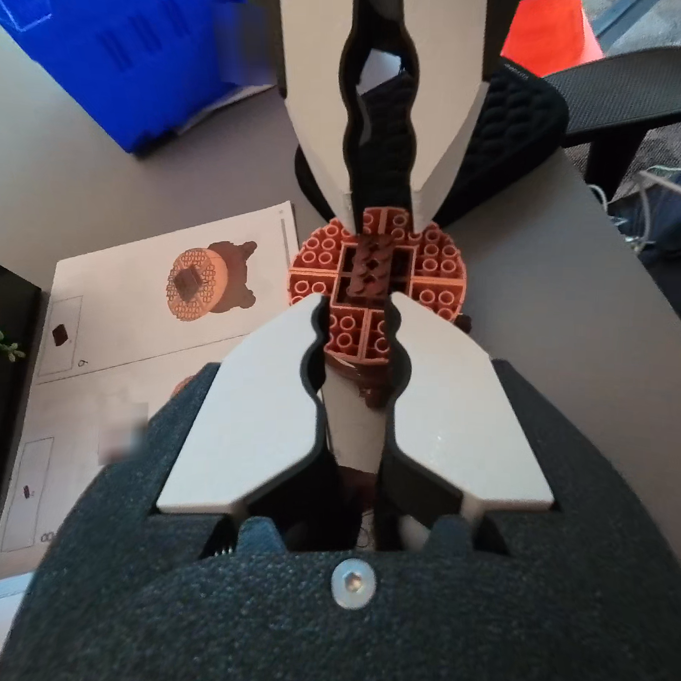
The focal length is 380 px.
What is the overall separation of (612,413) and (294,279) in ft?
0.544

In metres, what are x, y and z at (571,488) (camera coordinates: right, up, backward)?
(0.040, -0.025, -0.065)

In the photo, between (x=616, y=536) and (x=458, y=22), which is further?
(x=458, y=22)

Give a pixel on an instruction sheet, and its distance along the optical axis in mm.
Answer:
(149, 312), 249 mm

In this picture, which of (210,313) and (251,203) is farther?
(251,203)

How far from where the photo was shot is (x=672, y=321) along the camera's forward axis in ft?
0.621

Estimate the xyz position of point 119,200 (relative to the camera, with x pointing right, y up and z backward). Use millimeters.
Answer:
(-173, 111, -296)

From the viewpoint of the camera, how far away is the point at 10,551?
203 millimetres

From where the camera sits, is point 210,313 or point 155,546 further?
point 210,313

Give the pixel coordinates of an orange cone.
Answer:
(551, 31)

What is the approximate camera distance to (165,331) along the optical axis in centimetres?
24.1

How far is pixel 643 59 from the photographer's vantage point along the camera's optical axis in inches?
13.74

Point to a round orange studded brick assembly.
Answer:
[434,263]

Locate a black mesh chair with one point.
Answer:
(633,94)

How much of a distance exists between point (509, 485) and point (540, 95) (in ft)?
0.919

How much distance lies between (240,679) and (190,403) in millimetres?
53

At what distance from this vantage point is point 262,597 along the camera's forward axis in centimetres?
5.1

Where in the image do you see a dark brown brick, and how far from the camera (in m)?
(369, 263), 0.162 m

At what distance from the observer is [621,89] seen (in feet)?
1.106

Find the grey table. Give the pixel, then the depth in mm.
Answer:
(561,336), 196 mm

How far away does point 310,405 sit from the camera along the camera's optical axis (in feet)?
0.274

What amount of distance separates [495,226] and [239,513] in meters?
0.225

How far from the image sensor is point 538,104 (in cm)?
23.7
